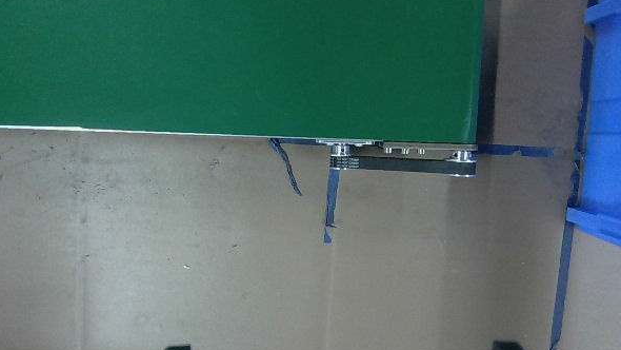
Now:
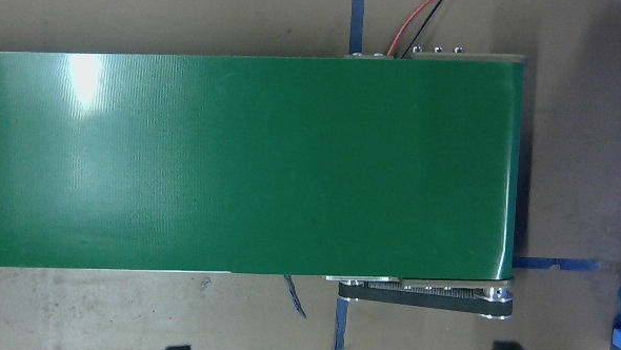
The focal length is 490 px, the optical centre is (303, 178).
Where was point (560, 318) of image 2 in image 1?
[521, 199]
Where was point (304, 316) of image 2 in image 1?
[300, 194]
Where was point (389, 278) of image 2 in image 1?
[372, 142]
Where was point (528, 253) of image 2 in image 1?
[494, 141]
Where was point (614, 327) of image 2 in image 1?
[567, 206]
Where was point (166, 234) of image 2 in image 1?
[185, 100]
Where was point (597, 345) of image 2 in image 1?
[553, 223]
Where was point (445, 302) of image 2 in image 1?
[421, 166]
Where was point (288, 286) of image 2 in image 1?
[286, 167]
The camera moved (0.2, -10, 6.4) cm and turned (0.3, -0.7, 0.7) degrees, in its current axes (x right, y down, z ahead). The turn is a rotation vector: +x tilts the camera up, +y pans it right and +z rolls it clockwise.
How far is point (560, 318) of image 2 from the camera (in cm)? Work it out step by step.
In image 1: (521, 199)
Lens distortion: small
Corrected for the turn = (521, 199) rotated by (-0.3, 0.7, -0.7) degrees = (529, 199)
Disparity in y = 199 - 318 = -119 px
Pixels from centre = 199 - 178 = 21 px
Depth = (focal length · move down - pixels from centre · move ahead) / disparity = (490 · (-10) - 21 · 6.4) / (-119) = (-4900 - 134.4) / (-119) = -5034.4 / (-119) = 42.3 cm
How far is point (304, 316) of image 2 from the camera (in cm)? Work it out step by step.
In image 1: (300, 194)
Lens distortion: small
Corrected for the turn = (300, 194) rotated by (-0.3, 0.7, -0.7) degrees = (306, 197)
Disparity in y = 197 - 316 = -119 px
Pixels from centre = 197 - 178 = 19 px
Depth = (focal length · move down - pixels from centre · move ahead) / disparity = (490 · (-10) - 19 · 6.4) / (-119) = (-4900 - 121.6) / (-119) = -5021.6 / (-119) = 42.2 cm
